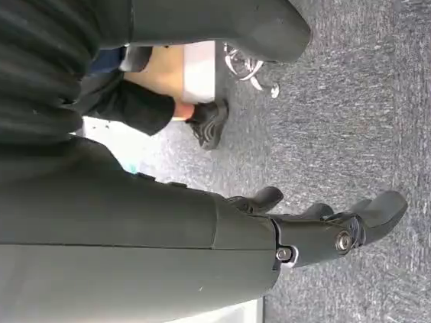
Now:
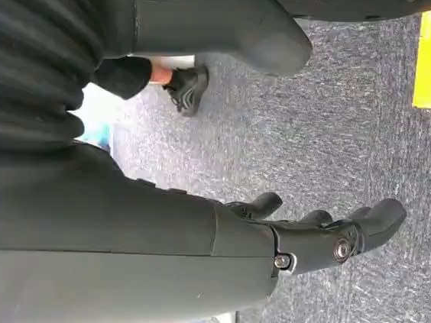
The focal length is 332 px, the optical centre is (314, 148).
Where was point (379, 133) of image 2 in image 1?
[402, 150]
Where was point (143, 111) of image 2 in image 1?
[167, 148]
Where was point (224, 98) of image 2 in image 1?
[244, 129]
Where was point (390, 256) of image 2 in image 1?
[423, 282]
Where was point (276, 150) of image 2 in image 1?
[297, 177]
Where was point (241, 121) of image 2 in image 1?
[262, 150]
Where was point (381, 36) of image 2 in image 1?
[397, 53]
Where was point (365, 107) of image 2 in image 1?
[386, 125]
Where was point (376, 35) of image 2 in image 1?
[392, 53]
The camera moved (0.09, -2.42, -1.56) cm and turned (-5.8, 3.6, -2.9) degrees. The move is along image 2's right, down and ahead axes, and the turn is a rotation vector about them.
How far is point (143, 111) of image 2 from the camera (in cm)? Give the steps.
Match in image 1: (167, 148)
Lens distortion: small
With the camera's turn undone = (167, 148) rotated by (5.8, -3.6, 2.9) degrees = (141, 105)
Disparity in y = 105 - 111 = -6 px, too small to triangulate
Depth by eye ≈ 161.9 cm
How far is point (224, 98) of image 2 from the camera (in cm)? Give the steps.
Match in image 1: (244, 129)
Lens distortion: small
With the camera's turn undone = (244, 129) rotated by (5.8, -3.6, 2.9) degrees = (223, 90)
Disparity in y = 90 - 98 = -8 px, too small to triangulate
Depth by eye ≈ 111.2 cm
